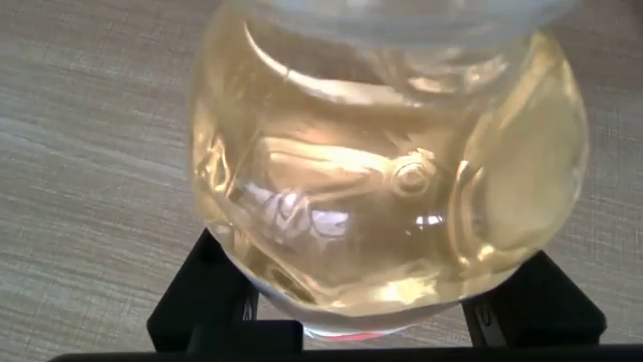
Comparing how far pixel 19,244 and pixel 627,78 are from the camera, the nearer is pixel 19,244.
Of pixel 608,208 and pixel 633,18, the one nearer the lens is pixel 608,208.
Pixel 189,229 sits 18.6 cm from the camera.
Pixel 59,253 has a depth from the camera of 18.0 cm.
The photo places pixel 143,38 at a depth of 22.3 cm.
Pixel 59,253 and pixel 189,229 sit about 7.2 cm from each other.
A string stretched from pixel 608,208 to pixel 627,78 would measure 9.7 cm.
